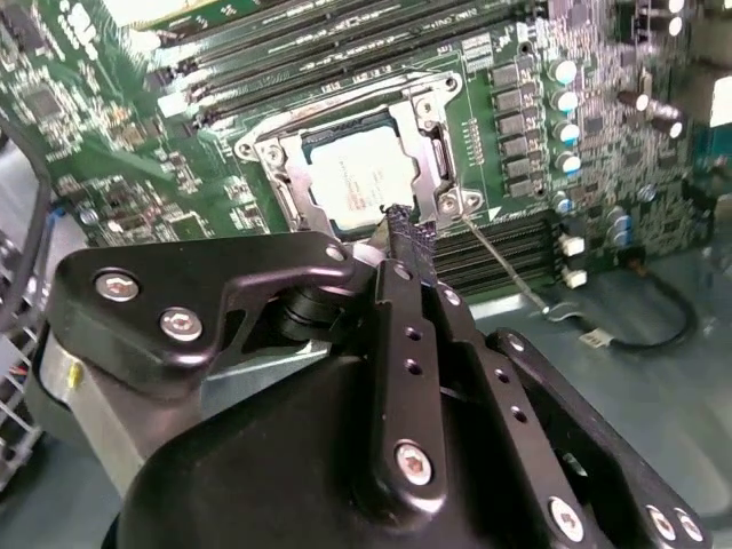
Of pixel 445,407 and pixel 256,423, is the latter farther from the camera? No.
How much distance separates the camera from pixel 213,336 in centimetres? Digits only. 7.3
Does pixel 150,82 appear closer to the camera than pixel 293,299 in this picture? No.
